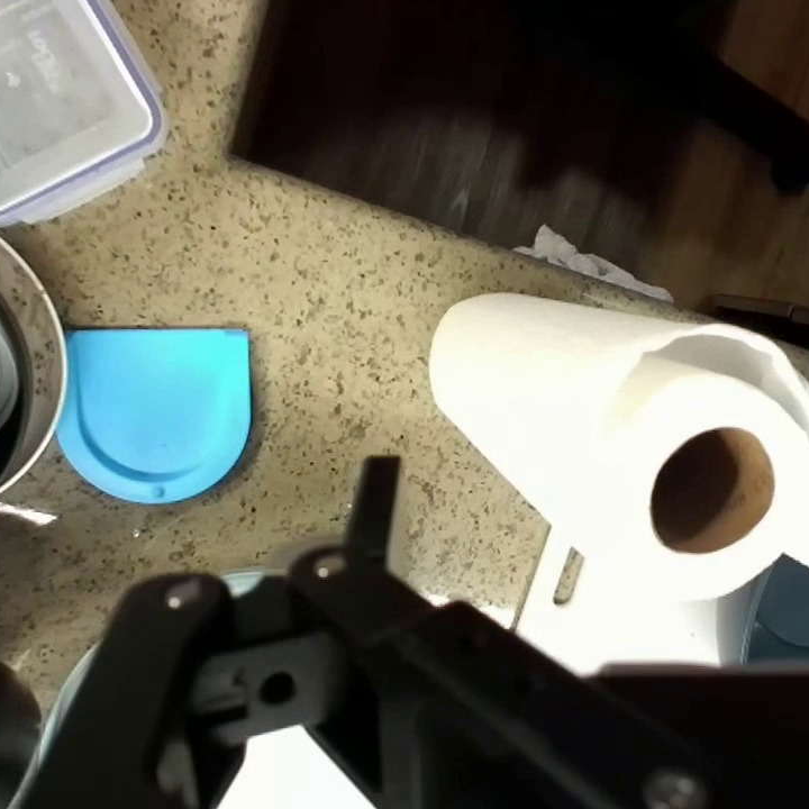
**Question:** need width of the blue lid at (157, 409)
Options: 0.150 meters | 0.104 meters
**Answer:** 0.104 meters

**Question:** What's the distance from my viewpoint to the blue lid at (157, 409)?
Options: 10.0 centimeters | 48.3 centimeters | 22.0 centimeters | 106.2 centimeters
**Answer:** 48.3 centimeters

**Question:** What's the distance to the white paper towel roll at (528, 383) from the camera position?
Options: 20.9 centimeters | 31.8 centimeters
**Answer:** 31.8 centimeters

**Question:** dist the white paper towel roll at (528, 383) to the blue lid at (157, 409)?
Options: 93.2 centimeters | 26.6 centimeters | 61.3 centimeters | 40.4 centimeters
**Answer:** 26.6 centimeters

